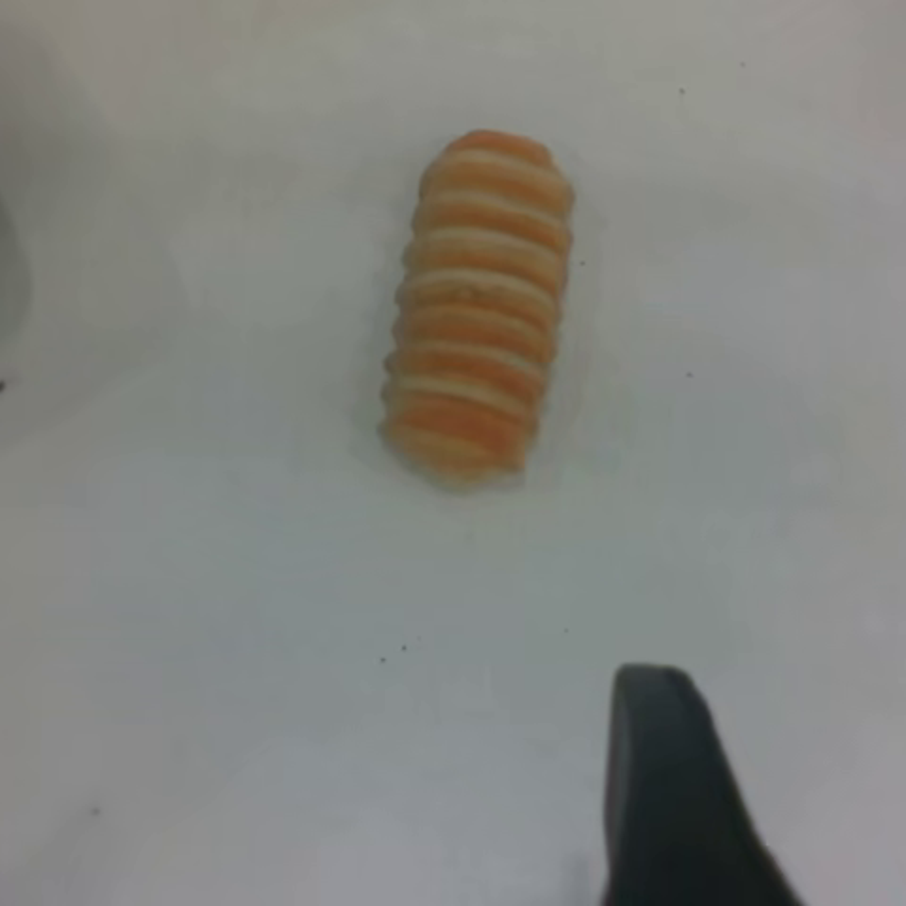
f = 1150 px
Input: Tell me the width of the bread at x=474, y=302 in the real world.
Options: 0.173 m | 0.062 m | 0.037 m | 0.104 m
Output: 0.062 m
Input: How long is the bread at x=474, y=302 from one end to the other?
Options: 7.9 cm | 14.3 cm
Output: 14.3 cm
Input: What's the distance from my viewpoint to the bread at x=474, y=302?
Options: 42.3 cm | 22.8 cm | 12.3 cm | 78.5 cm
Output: 42.3 cm
